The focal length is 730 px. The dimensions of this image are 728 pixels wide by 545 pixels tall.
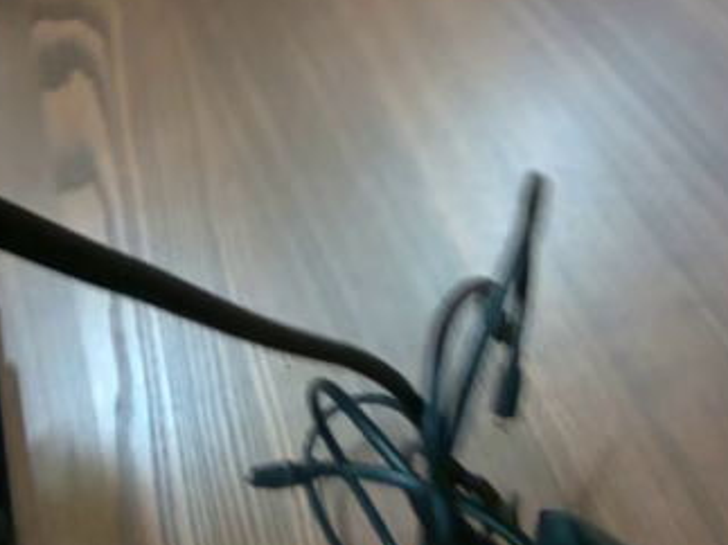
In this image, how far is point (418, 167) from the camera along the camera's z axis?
48.6cm

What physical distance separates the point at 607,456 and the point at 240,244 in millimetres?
270

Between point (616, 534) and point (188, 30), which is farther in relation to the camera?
point (188, 30)

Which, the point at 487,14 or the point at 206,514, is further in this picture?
the point at 487,14

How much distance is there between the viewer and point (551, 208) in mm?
447

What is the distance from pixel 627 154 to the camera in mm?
444

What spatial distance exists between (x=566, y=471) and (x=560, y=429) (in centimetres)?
2.2

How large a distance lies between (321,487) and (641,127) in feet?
0.927

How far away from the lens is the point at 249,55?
1.891 feet

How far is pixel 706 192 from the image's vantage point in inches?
16.58

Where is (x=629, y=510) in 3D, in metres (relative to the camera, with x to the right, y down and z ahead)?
(0.130, 0.117, 0.374)

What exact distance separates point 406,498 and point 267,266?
7.09 inches

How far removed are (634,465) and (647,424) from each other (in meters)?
0.022

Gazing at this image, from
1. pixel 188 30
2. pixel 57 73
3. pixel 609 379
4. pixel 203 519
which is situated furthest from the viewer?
pixel 57 73

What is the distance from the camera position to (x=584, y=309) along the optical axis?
41.8cm

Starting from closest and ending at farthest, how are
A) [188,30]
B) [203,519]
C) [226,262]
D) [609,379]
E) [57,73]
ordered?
1. [609,379]
2. [203,519]
3. [226,262]
4. [188,30]
5. [57,73]

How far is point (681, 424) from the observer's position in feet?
1.252

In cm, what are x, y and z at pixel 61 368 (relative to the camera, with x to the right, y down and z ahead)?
(-22.5, 7.2, 52.2)

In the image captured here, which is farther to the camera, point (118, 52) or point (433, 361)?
point (118, 52)

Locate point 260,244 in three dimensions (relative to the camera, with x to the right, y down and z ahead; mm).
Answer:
(-73, -19, 504)

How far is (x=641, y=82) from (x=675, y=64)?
2.1cm

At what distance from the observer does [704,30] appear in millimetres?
458

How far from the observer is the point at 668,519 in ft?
1.206
